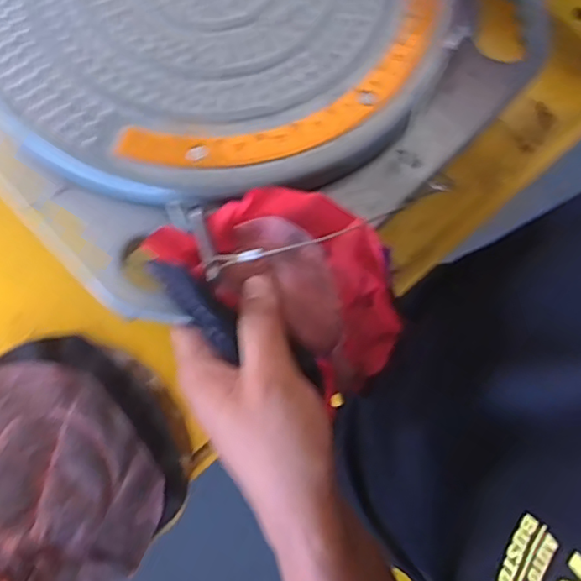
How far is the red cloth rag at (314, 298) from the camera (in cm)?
32.3
